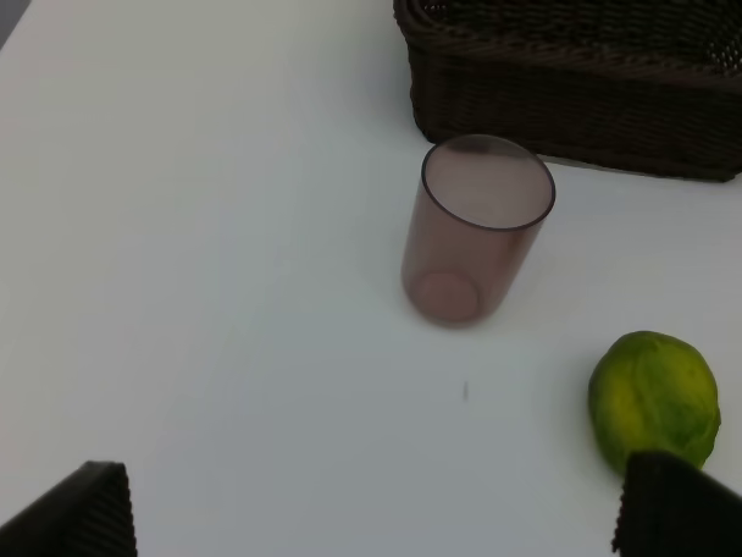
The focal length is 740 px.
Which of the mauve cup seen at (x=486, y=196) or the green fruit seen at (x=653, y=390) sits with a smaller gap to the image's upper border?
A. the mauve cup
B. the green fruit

A

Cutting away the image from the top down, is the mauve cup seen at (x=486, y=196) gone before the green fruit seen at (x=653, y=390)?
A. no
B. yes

B

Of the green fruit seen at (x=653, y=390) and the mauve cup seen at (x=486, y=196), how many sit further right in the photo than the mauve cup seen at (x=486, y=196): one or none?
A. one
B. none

A

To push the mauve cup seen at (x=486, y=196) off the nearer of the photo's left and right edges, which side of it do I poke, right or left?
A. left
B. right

A

